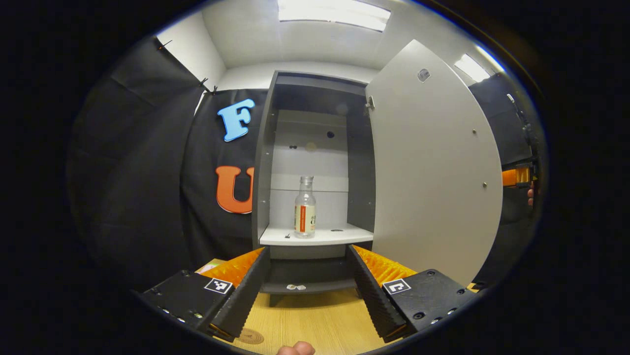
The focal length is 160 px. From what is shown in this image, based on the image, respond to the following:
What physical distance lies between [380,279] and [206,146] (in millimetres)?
1034

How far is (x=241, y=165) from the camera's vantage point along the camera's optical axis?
2.620 feet

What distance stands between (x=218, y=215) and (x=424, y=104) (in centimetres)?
99.2

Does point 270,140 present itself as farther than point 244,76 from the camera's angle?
No

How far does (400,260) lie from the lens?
0.903ft

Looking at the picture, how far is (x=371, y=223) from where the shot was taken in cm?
45.0

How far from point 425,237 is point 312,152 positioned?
1.809 ft

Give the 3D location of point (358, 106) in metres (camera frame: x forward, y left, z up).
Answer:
(0.548, -0.177, 0.327)

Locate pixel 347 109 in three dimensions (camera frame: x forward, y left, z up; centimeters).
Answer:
(61.6, -14.8, 34.4)

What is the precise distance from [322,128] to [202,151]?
2.343 ft

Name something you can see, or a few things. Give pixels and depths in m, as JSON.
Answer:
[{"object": "white shelf", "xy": [334, 235], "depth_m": 0.439}]

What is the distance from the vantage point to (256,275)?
0.328 feet

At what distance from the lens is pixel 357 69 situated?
1.484m

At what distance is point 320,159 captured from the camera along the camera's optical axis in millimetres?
665

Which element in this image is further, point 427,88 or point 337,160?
point 337,160

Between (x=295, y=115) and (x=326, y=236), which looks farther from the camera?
(x=295, y=115)

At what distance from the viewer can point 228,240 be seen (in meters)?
0.735

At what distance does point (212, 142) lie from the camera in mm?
802
